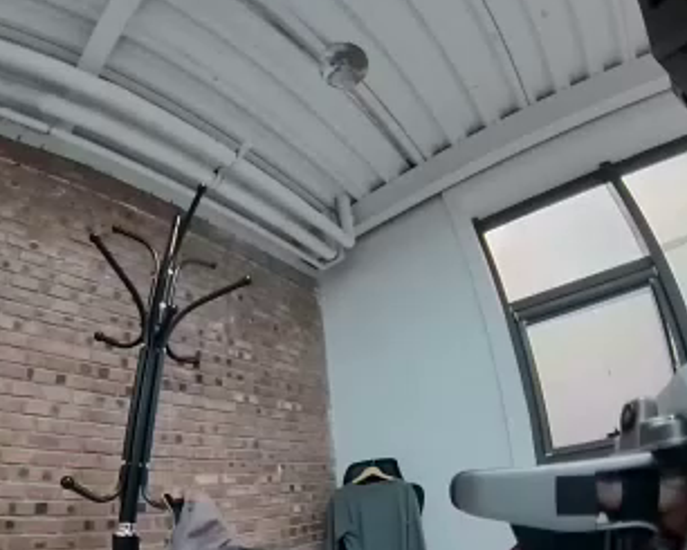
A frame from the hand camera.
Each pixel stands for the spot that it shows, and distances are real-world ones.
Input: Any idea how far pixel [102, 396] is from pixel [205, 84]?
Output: 1.63 m
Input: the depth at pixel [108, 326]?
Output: 1.15 m
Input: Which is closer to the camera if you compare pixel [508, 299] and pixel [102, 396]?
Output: pixel [102, 396]
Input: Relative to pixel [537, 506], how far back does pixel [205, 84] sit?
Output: 1.56 m
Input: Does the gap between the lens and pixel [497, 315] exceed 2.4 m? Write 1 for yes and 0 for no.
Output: 0
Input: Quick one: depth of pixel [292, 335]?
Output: 2.18 m
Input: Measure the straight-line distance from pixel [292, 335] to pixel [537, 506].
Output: 2.11 m
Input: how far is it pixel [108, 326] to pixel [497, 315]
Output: 1.93 m
